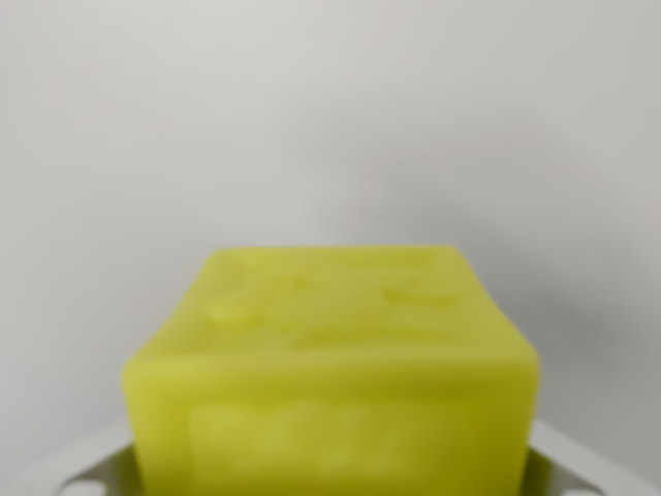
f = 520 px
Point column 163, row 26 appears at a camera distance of 22.7 centimeters.
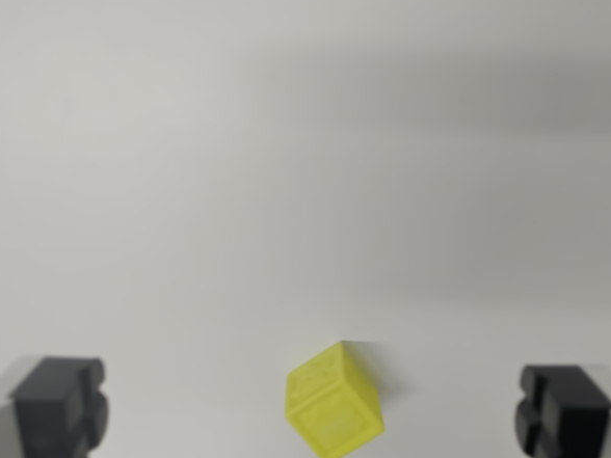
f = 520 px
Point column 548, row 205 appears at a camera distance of 39.0 centimeters.
